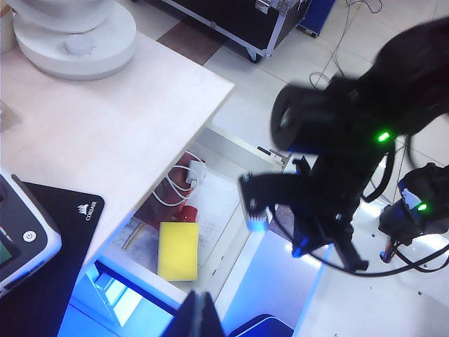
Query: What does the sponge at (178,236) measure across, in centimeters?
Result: 6.7 centimeters
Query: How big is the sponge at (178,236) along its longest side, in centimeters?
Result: 9.9 centimeters
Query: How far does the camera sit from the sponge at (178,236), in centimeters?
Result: 57.9 centimeters
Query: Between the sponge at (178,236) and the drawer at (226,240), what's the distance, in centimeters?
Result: 11.4 centimeters
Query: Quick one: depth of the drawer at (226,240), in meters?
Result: 0.649 meters
